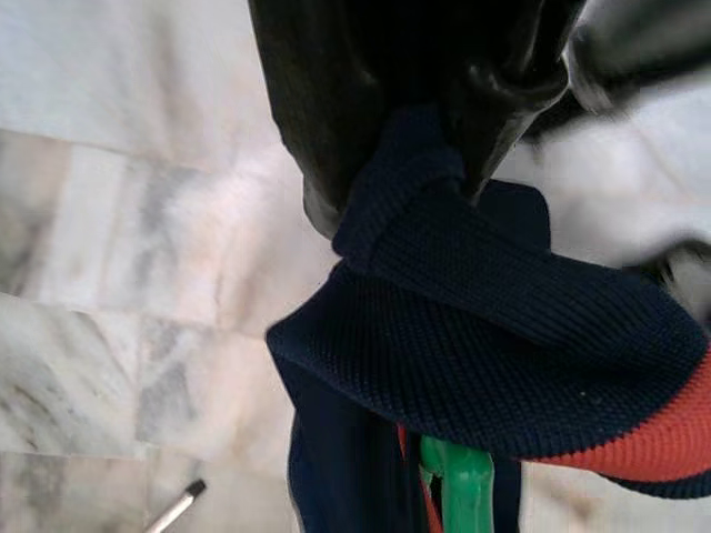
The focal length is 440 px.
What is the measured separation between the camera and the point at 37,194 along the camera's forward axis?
0.774 meters

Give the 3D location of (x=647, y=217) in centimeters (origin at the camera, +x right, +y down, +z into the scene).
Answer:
(41.7, -8.2, 62.9)

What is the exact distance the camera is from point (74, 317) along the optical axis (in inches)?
31.67

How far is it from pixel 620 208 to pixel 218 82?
2.096ft

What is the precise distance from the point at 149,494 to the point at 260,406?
0.306 meters

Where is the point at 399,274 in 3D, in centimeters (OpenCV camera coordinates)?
(0.6, 0.0, 6.1)

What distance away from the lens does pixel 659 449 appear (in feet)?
0.174

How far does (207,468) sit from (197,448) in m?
0.043

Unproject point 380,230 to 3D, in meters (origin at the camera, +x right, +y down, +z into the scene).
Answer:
(0.003, -0.006, 0.061)

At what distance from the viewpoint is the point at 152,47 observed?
2.308 feet

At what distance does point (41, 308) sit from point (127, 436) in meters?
0.287

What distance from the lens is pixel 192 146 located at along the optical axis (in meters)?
0.719

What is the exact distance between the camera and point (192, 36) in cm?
69.5

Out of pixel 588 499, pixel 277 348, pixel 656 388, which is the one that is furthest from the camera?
pixel 588 499

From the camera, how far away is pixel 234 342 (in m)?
0.768

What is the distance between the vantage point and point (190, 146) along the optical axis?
720 millimetres

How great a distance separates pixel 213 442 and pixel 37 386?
1.200 feet

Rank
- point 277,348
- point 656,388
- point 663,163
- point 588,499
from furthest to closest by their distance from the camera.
1. point 588,499
2. point 663,163
3. point 277,348
4. point 656,388

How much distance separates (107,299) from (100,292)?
0.017m

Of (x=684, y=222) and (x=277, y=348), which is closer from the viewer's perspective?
(x=277, y=348)

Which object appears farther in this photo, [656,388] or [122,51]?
[122,51]

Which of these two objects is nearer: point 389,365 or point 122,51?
point 389,365

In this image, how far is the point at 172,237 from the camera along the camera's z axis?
74.9 cm
